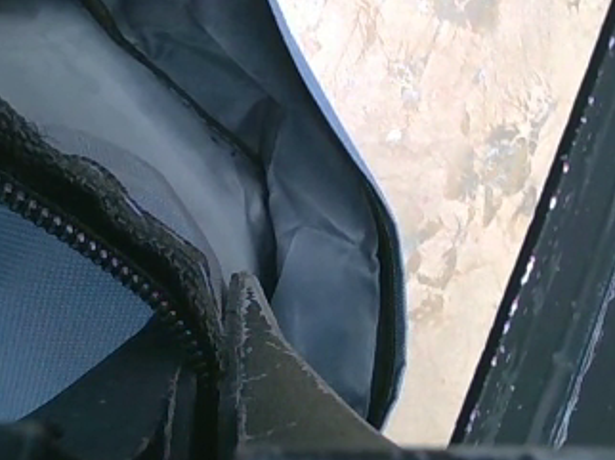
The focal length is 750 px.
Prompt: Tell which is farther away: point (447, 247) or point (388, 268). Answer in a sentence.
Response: My answer is point (447, 247).

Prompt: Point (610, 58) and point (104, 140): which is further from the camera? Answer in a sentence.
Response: That would be point (610, 58).

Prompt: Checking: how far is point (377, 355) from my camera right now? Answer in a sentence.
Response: Point (377, 355) sits about 30.3cm away.

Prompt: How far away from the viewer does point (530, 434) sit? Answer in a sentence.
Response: I'd estimate 45.6cm.

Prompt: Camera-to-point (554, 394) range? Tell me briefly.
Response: Looks like 46.2cm.

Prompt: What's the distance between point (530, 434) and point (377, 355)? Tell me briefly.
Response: roughly 19.7cm

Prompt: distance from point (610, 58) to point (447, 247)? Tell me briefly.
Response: Somewhere around 17.1cm.

